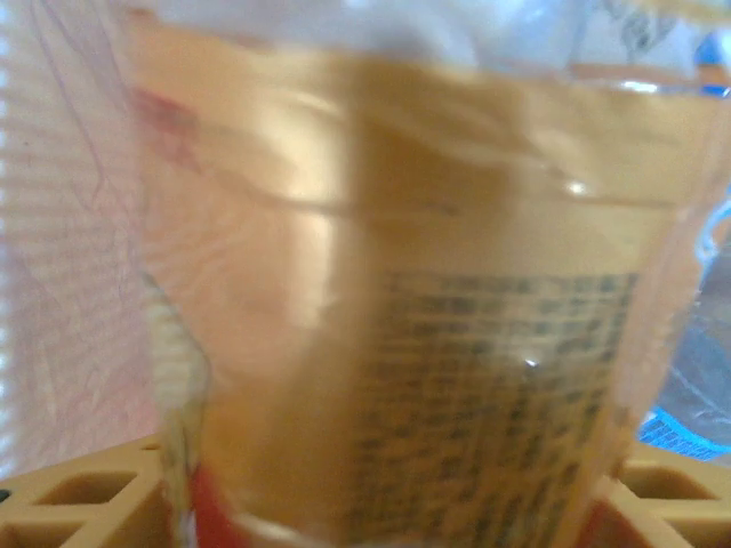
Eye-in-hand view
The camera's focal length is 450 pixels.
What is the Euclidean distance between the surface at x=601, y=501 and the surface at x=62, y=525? About 7.3 cm
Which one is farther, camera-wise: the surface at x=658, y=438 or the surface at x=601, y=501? The surface at x=658, y=438
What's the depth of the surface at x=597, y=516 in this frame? About 6.3 cm
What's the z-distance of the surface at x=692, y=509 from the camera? About 5.8 cm
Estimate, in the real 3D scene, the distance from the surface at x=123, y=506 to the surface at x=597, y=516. About 6.6 cm
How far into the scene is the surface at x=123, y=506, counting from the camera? About 6.1 cm
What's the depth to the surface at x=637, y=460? About 7.0 cm
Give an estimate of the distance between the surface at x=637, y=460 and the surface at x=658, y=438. About 8.1 cm
